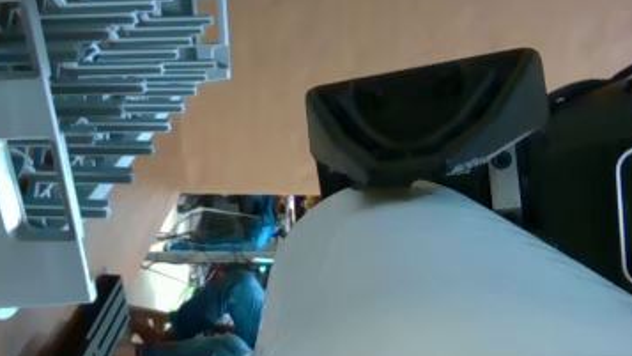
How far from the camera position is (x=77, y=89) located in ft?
1.478

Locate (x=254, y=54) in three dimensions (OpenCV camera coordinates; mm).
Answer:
(-92, -178, 840)

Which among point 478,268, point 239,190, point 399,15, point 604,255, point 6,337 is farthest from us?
point 239,190

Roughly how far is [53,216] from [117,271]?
0.356 metres

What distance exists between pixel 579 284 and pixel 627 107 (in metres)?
0.138

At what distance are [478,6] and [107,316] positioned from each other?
0.608 metres

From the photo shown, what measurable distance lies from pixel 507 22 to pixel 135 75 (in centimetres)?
52.6

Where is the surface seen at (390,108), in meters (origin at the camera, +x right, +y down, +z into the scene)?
(0.019, -0.018, 0.159)

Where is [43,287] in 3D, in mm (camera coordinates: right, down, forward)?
(-167, 67, 331)

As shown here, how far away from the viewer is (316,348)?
77mm

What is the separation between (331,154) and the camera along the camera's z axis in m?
0.148

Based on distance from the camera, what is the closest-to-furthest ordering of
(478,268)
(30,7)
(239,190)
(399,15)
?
(478,268) < (30,7) < (399,15) < (239,190)

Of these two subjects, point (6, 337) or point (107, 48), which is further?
point (107, 48)

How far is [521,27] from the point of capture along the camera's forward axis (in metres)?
0.810

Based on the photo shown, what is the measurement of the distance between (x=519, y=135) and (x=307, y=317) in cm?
8.4

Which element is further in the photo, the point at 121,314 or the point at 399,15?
the point at 399,15

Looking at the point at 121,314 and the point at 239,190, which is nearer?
the point at 121,314

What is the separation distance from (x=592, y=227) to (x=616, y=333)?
13.0 cm

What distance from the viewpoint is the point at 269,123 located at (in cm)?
88.2

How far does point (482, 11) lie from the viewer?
2.638 ft

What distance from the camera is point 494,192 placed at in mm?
188

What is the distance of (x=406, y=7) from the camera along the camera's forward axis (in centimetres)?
80.5

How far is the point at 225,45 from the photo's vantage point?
753 mm
